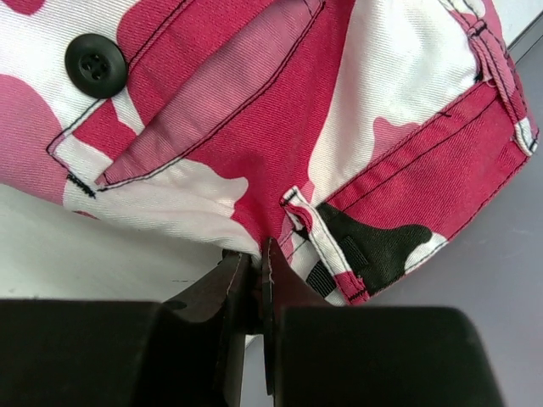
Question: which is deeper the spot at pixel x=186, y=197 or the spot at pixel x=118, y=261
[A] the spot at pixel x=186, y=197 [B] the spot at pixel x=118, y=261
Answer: [B] the spot at pixel x=118, y=261

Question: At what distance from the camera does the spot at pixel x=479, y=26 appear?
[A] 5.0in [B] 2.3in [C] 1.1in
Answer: [A] 5.0in

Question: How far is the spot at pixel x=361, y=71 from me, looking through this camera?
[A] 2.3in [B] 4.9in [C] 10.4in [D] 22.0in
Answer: [B] 4.9in

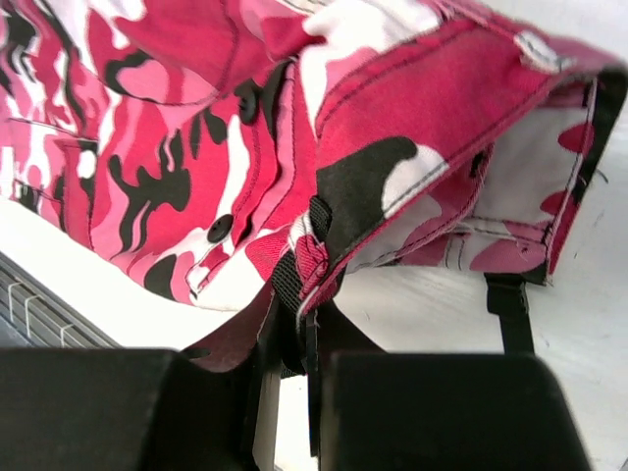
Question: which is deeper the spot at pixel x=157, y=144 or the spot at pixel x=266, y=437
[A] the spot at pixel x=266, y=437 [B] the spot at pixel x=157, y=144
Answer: [B] the spot at pixel x=157, y=144

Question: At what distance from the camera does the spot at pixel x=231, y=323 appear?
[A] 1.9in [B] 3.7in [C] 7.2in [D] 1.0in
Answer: [B] 3.7in

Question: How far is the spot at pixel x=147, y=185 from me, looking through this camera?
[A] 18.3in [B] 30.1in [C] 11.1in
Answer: [C] 11.1in

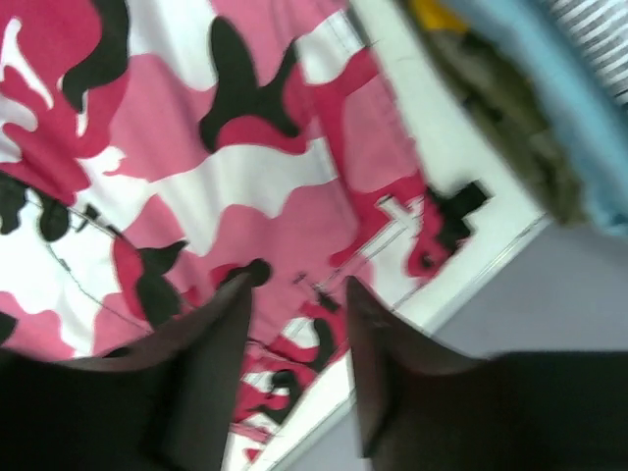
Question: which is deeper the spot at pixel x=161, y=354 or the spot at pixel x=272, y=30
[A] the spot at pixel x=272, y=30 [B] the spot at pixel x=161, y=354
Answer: [A] the spot at pixel x=272, y=30

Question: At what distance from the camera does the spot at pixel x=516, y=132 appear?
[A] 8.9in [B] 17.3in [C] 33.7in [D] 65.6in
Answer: [A] 8.9in

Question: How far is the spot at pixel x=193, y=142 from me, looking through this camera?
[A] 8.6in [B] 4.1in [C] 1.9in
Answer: [A] 8.6in

